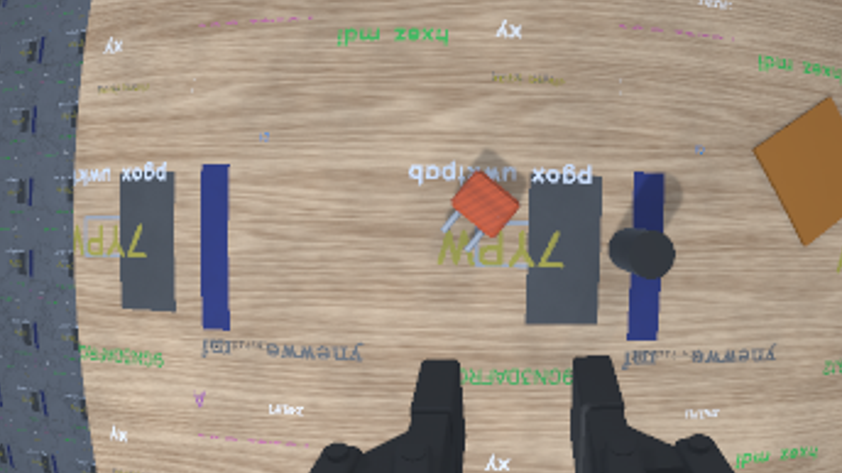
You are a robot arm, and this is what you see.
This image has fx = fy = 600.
In the approach direction, what's the distance between the fingertips and the charger?
About 22.0 cm along the axis.

Where does the cylinder sit, left or right, with respect to the gripper?
Going by the photo, right.

The charger, left or right of the fingertips, and how much?
From here, 1.7 cm left.

Compute the distance along the gripper's forward axis from the finger tips to the cylinder.
19.0 cm along the approach axis.

Relative to the gripper, how far over to the left or right is the tile?
Around 22.1 cm right.

